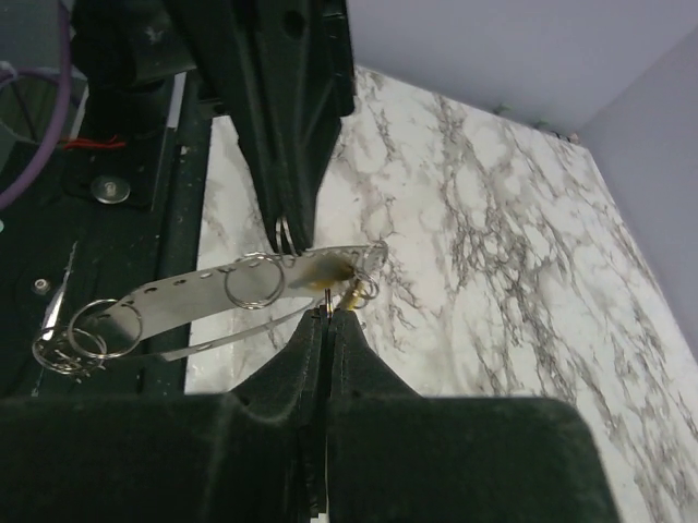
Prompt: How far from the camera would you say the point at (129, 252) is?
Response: 357 mm

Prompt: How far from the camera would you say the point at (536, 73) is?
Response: 754 mm

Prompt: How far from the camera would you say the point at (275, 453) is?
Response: 47 mm

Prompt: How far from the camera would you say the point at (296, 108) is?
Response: 160 mm

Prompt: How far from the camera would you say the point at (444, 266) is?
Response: 505 mm

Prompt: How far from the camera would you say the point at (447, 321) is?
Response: 464 mm

